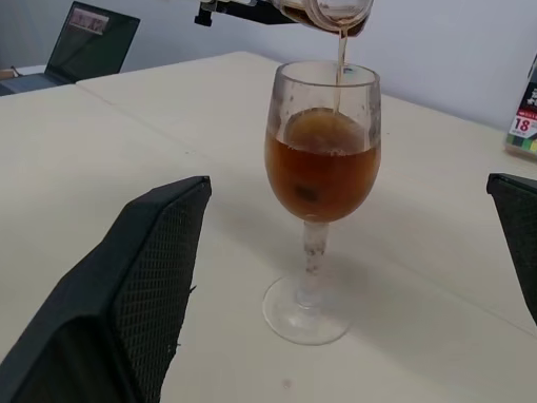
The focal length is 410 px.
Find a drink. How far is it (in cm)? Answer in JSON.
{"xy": [321, 170], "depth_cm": 22.1}
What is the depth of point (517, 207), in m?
0.09
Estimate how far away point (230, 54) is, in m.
0.86
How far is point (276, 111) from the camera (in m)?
0.23
